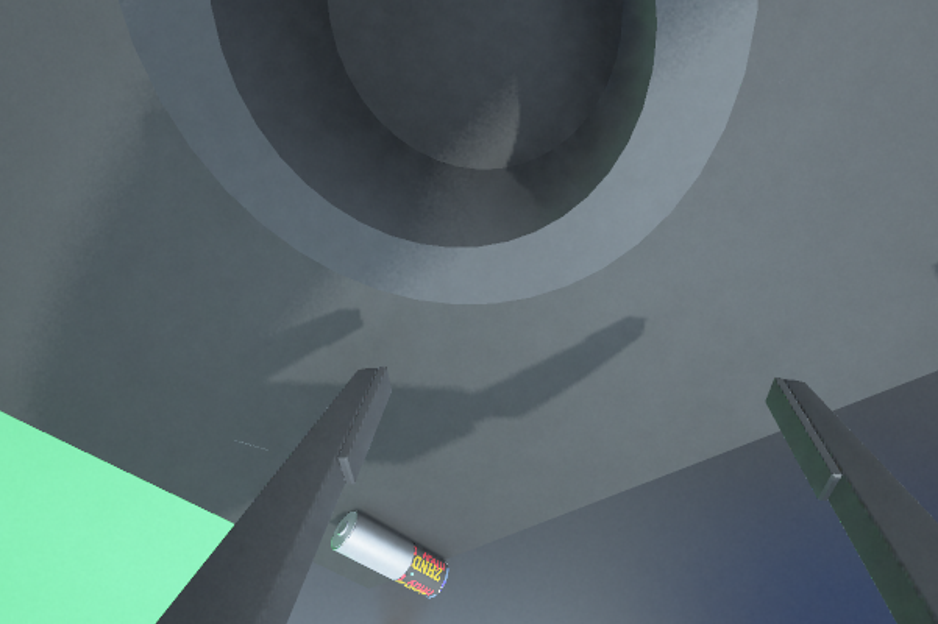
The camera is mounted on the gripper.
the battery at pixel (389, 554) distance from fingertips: 20.3 centimetres
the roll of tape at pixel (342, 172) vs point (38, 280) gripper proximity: The roll of tape at pixel (342, 172)
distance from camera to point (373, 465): 23.5 centimetres
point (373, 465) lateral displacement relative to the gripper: Left: 9.3 centimetres
